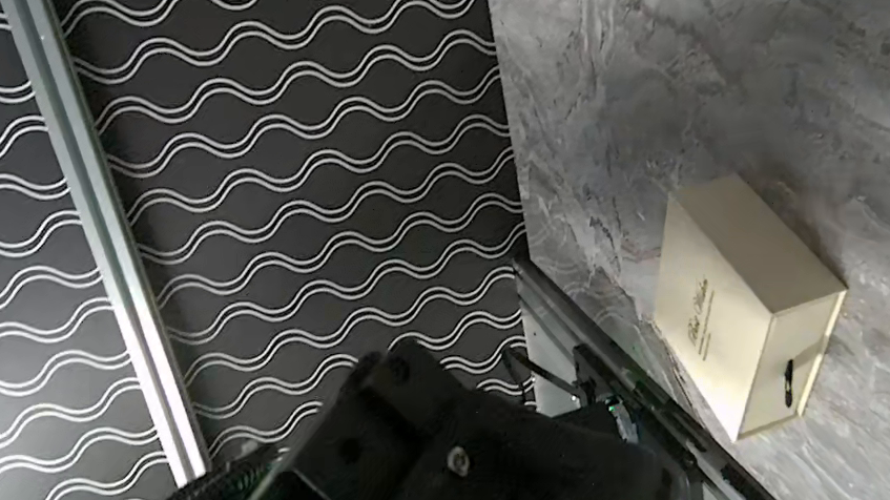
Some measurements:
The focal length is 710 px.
> Estimate the box at [745, 315]'s real width, not how big it looks in the image.
3.9 inches
> What depth does the camera see the box at [745, 315] at?
11.2 inches
